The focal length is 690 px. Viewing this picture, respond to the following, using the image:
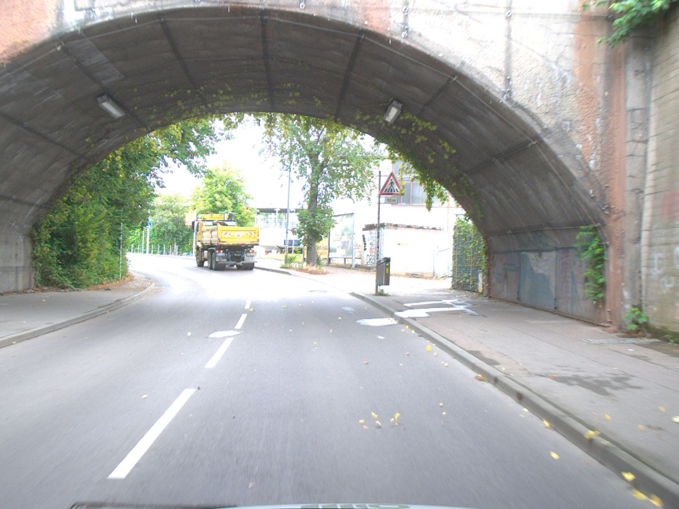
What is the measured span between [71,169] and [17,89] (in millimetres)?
6149

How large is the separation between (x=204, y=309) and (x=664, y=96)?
1158cm

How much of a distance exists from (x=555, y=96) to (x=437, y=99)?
2.74 metres

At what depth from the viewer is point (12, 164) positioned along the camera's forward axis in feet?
53.2

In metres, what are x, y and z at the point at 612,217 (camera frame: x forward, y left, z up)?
(12.70, -4.99, 0.65)

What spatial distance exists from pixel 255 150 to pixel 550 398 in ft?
105

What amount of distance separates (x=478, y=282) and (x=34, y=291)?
550 inches

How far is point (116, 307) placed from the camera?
18.0m

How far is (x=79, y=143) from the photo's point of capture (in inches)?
706

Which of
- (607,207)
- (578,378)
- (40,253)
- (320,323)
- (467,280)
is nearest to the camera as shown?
(578,378)

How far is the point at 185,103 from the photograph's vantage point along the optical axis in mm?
18659

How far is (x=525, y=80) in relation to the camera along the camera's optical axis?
1270cm

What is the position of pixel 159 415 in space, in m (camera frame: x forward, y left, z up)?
(6.43, 1.70, -1.44)

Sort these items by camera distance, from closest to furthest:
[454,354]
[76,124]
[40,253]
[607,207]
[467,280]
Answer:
[454,354] < [607,207] < [76,124] < [40,253] < [467,280]

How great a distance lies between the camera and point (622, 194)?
41.4ft

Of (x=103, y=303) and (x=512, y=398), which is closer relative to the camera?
(x=512, y=398)

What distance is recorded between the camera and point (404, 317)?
49.2 ft

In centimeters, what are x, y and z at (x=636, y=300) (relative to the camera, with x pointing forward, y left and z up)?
(1207, -516, -76)

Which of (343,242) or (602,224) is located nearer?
(602,224)

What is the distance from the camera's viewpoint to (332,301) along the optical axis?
68.2ft

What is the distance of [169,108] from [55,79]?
510 cm

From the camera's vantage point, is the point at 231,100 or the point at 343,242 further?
the point at 343,242

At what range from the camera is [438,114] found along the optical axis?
1565 centimetres
